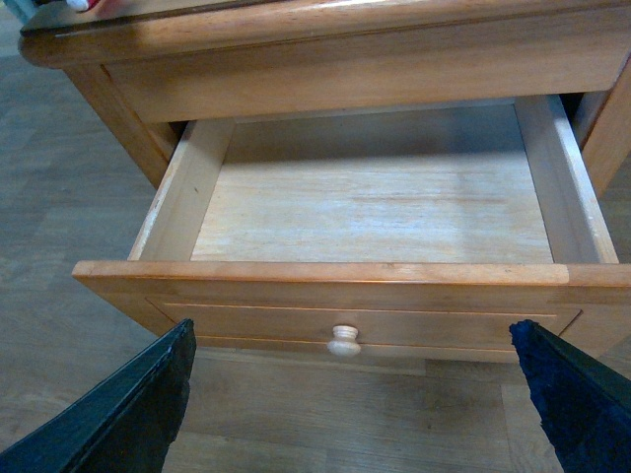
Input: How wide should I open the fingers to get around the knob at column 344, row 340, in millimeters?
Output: Something like 19 mm.
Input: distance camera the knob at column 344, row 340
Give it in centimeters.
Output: Roughly 28.3 cm from the viewpoint.
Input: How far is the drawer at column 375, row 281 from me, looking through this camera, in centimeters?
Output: The depth is 23.0 cm.
